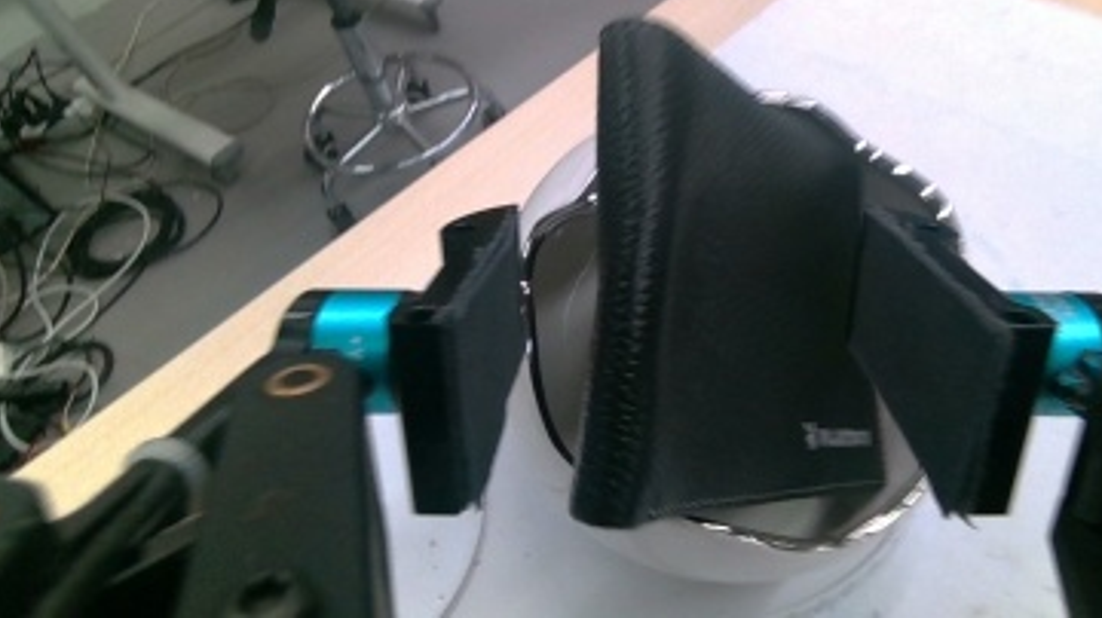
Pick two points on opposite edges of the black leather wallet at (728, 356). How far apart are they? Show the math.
Physical span ≈ 9.7 cm
Endpoints: (728, 74), (728, 521)
Span in pixels = 521 - 74 = 447 px
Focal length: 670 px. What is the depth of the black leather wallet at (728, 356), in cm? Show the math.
Distance from the camera = focal length × physical span / span in pixels = 670 × 9.7 / 447 = 14.5 cm
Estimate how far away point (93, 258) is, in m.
1.20
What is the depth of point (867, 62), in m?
0.37
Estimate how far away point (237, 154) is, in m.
1.28
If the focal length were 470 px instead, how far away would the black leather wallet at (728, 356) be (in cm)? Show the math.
Distance from the camera = focal length × physical span / span in pixels = 470 × 9.7 / 447 = 10.2 cm
